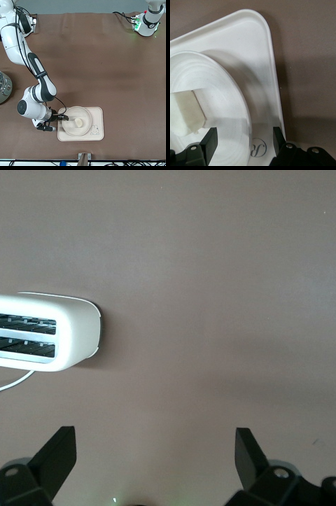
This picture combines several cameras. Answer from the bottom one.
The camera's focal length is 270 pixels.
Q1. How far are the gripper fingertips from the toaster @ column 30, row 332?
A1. 0.413 m from the fingertips.

